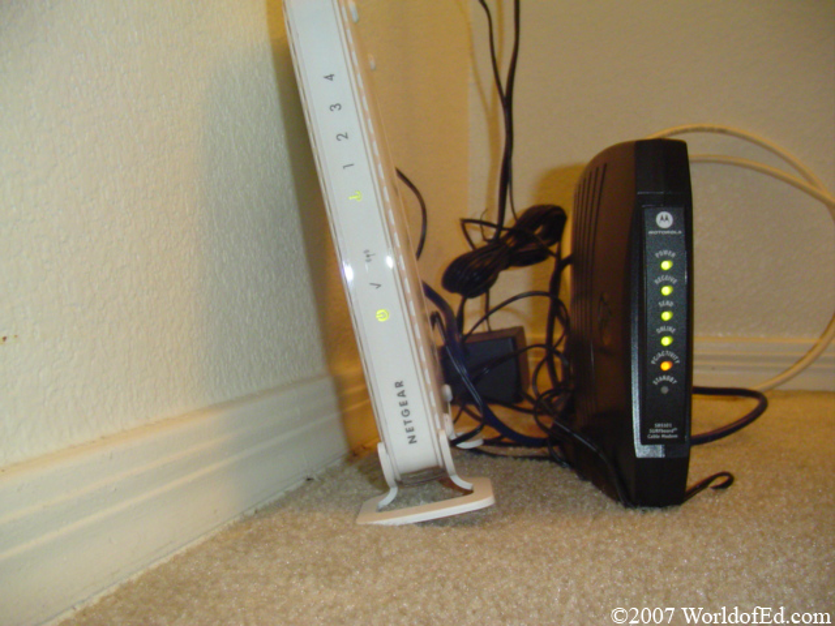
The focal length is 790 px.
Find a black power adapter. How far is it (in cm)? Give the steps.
Location: (492, 367)
Opposite edges: (445, 378), (526, 356)
Size in pixels = √((526 − 445)² + (378 − 356)²) = 84 px
Actual size ≈ 5.3 cm
Depth = focal length × actual size ÷ size in pixels = 790 × 5.3 ÷ 84 = 49.8 cm
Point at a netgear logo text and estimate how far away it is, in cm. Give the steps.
Location: (405, 412)
Opposite edges: (397, 381), (412, 442)
Size in pixels = √((412 − 397)² + (442 − 381)²) = 63 px
Actual size ≈ 2.5 cm
Depth = focal length × actual size ÷ size in pixels = 790 × 2.5 ÷ 63 = 31.3 cm
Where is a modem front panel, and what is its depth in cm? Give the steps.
Location: (666, 326)
Opposite edges: (666, 206), (666, 444)
Size in pixels = 444 − 206 = 238 px
Actual size ≈ 9.5 cm
Depth = focal length × actual size ÷ size in pixels = 790 × 9.5 ÷ 238 = 31.5 cm
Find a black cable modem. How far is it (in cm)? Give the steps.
Location: (633, 322)
Opposite edges: (630, 505), (636, 142)
Size in pixels = √((636 − 630)² + (505 − 142)²) = 363 px
Actual size ≈ 14.7 cm
Depth = focal length × actual size ÷ size in pixels = 790 × 14.7 ÷ 363 = 32.0 cm
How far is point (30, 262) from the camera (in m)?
0.269
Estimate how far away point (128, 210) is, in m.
0.304
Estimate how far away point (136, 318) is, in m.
0.307
